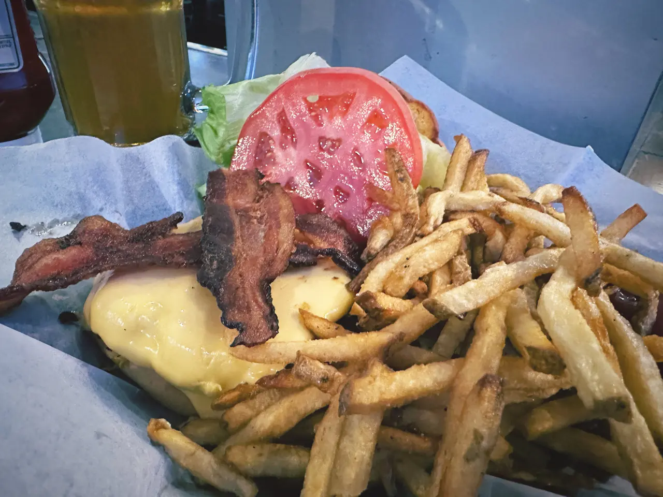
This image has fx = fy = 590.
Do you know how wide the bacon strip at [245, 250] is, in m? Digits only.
0.04
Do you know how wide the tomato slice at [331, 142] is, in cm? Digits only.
8
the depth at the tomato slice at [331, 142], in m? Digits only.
0.31
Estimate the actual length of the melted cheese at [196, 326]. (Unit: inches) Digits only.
4
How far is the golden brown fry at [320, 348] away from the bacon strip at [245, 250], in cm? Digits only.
5
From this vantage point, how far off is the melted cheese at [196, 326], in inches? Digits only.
9
